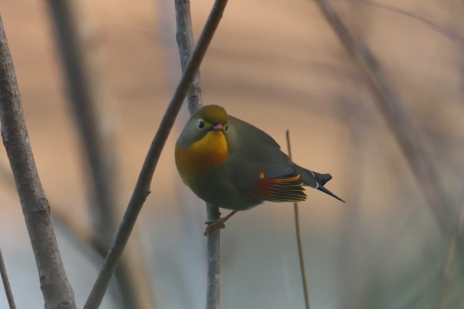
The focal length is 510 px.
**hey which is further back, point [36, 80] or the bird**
point [36, 80]

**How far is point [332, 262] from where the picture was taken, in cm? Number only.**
47.3

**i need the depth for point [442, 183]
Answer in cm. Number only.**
47.0

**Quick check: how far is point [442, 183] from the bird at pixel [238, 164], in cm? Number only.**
23.7

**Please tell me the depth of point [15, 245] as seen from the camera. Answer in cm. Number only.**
40.5

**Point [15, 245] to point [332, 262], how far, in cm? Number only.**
27.4

